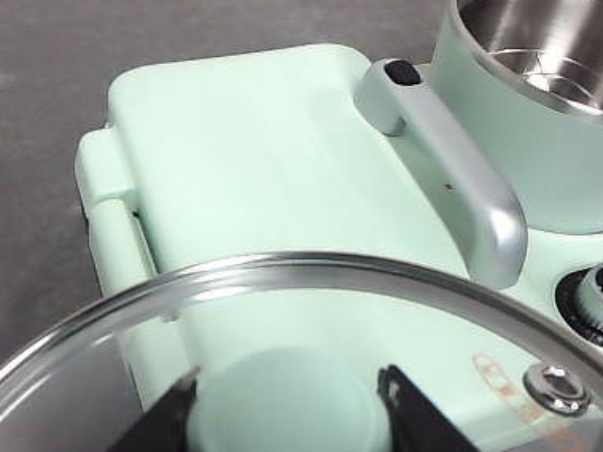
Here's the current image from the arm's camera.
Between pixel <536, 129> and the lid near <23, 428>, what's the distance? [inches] 11.6
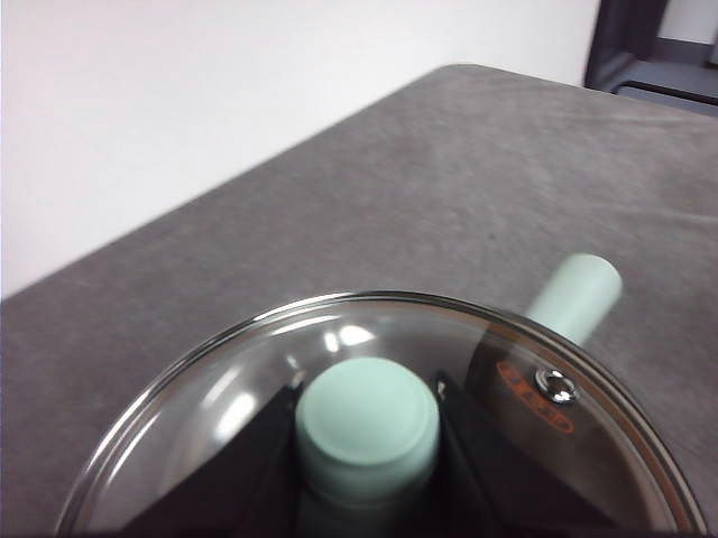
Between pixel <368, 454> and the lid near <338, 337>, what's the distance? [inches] 3.4
